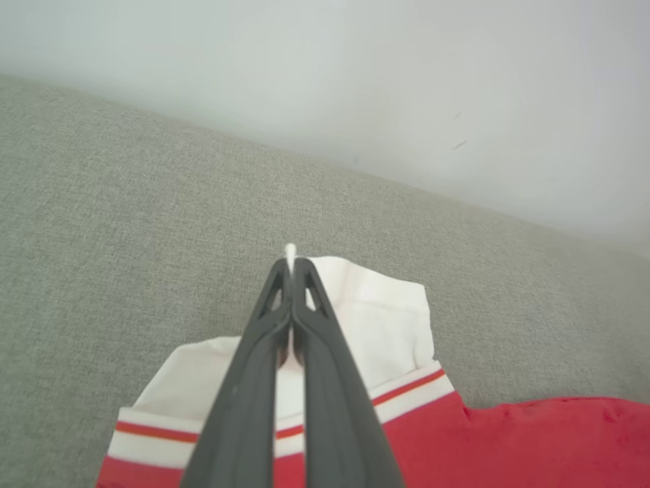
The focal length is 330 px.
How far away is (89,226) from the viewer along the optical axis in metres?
0.171

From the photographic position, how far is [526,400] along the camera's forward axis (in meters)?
0.217

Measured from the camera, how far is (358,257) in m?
0.233

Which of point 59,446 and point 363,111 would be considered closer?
point 59,446

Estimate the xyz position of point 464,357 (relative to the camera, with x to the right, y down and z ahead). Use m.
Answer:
(0.086, 0.070, 0.217)

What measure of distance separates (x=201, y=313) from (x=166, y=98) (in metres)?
0.286

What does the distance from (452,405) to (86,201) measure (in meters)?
0.235

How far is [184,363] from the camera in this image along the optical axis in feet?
0.485

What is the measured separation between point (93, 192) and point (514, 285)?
32.0 centimetres

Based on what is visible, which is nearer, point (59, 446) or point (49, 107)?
point (59, 446)

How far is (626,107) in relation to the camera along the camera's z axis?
0.401 m

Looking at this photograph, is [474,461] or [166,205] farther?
[166,205]

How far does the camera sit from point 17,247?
14.9cm

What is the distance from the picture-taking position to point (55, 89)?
0.231 metres

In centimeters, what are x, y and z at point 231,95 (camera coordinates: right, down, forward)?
(-10.3, -16.3, 34.7)

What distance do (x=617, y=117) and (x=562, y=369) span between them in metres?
0.341

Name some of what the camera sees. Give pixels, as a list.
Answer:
- white sleeve (383,318)

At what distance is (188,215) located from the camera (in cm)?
20.0
